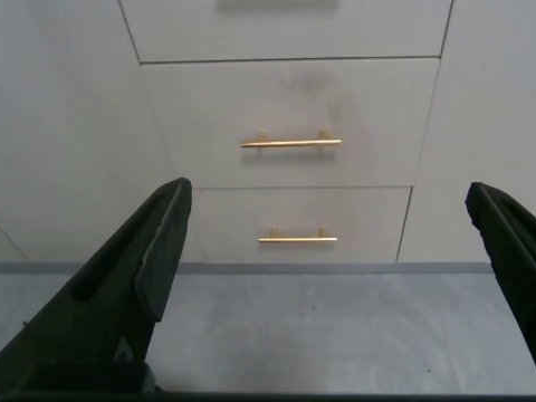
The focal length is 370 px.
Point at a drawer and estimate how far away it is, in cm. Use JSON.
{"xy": [197, 29], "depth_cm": 43.6}
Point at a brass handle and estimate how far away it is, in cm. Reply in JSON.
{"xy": [325, 141], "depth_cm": 52.5}
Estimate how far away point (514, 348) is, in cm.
70.3
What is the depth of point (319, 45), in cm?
44.5
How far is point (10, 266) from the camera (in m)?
0.88
